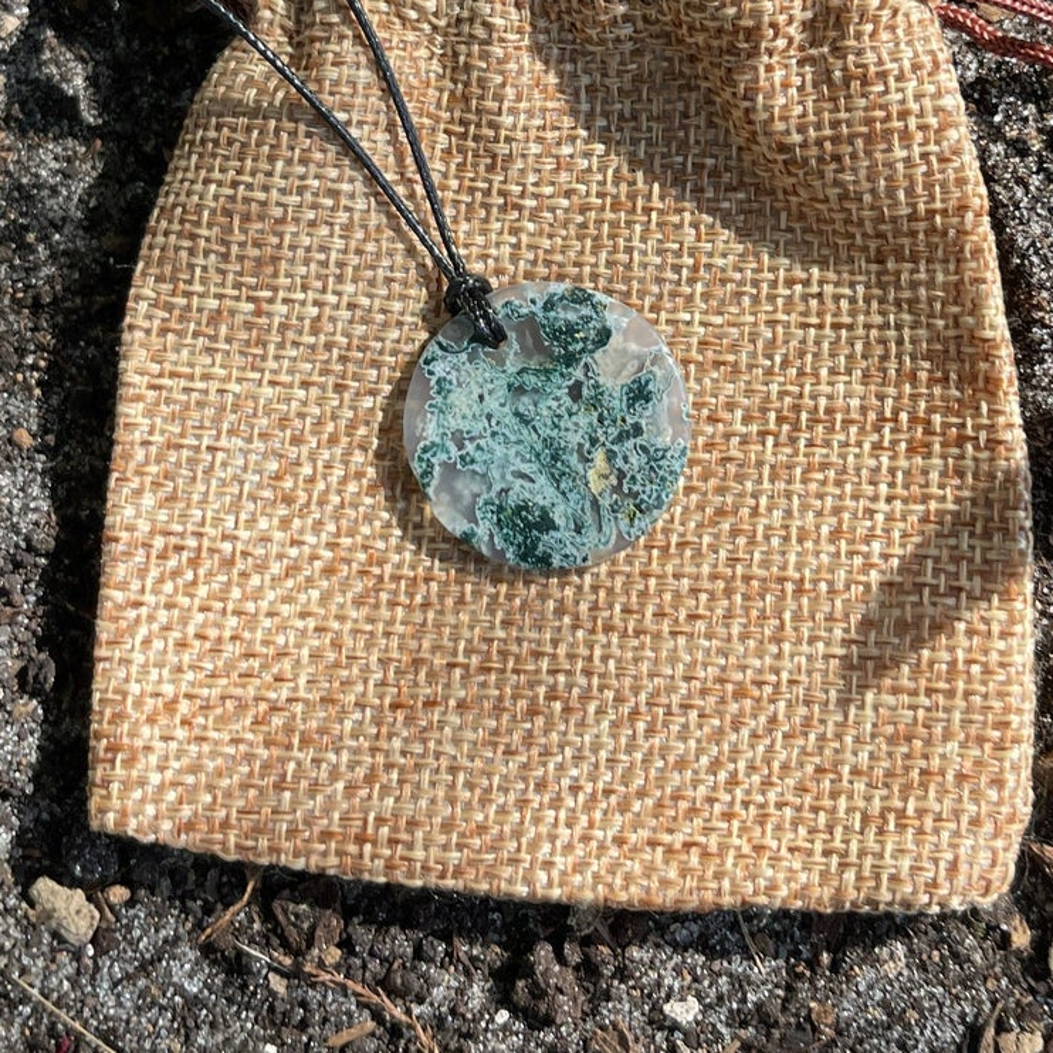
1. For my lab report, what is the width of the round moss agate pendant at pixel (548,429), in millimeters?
29
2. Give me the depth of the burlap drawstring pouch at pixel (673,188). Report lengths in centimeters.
26.0
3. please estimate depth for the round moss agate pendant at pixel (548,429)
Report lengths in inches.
9.9
